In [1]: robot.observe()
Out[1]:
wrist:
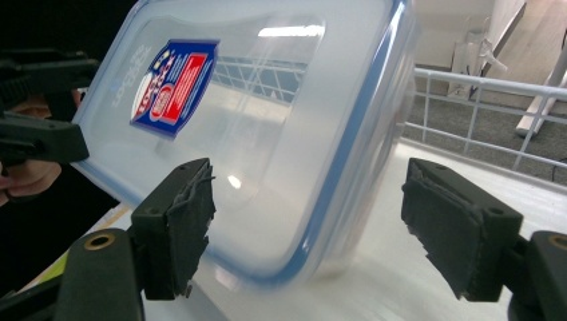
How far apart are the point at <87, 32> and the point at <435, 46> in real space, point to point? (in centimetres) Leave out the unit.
151.9
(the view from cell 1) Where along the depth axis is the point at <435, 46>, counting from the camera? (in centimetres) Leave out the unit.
145.3
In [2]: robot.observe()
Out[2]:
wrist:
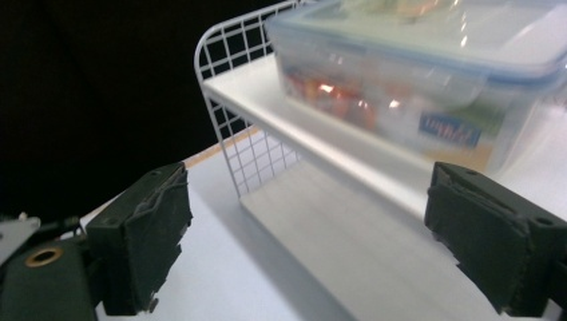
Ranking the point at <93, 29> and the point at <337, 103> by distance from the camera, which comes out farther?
point at <93, 29>
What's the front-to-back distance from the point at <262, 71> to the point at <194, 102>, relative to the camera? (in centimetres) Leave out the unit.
97.6
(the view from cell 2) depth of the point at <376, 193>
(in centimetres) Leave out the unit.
17.0
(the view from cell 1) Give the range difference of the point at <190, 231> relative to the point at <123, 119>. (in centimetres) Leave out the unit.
-12.6
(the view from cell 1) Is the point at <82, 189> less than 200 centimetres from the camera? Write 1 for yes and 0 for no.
1
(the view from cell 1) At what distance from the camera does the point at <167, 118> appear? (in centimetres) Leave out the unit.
20.2
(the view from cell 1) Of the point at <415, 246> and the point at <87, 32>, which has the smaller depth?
point at <415, 246>
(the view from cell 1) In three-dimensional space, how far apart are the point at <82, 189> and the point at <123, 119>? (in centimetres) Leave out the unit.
116.8
